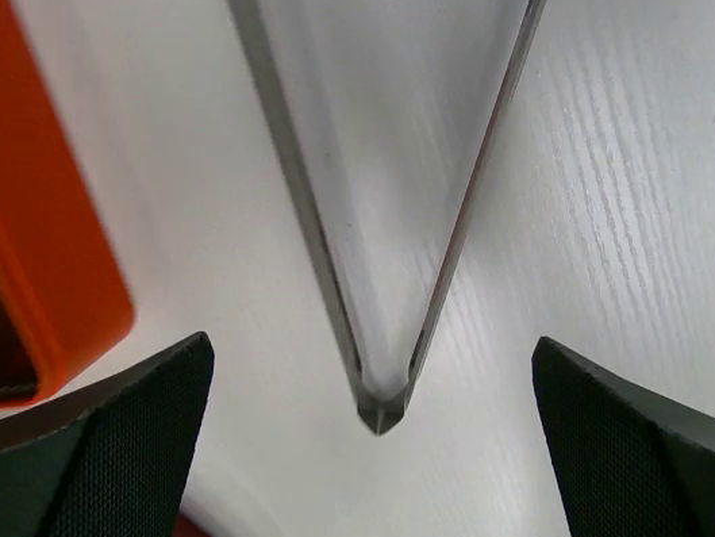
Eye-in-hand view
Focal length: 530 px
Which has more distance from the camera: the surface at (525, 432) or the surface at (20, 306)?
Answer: surface at (525, 432)
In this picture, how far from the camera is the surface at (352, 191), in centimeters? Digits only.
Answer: 23.2
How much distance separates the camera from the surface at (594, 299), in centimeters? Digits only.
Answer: 22.5
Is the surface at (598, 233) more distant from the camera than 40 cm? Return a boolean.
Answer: False
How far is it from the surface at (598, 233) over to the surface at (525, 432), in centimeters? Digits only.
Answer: 10.3
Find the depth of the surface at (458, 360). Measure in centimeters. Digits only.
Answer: 24.7
